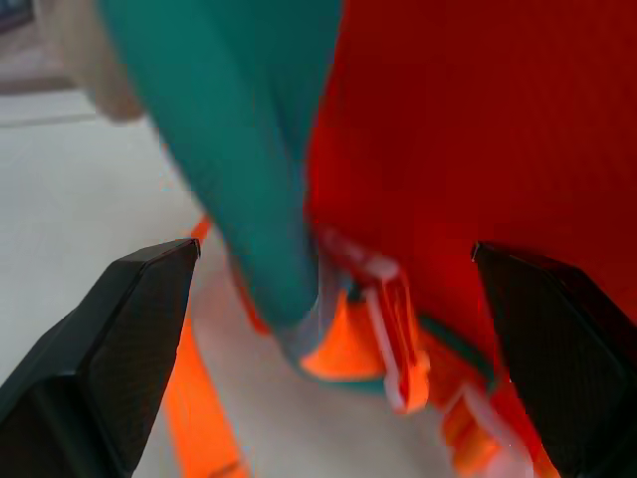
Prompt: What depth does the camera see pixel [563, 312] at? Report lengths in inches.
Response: Around 2.6 inches.

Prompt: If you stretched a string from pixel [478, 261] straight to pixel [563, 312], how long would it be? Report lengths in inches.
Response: I get 1.2 inches.

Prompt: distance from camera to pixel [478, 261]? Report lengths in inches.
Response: It's roughly 3.8 inches from the lens.

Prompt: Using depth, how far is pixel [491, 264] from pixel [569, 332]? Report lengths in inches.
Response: Looks like 1.0 inches.

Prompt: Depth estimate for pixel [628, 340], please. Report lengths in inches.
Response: About 2.3 inches.

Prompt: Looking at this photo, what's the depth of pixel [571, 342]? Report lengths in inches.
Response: About 2.5 inches.

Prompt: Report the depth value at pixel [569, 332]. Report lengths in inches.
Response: I'd say 2.6 inches.

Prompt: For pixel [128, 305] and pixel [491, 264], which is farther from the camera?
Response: The farther one is pixel [491, 264].

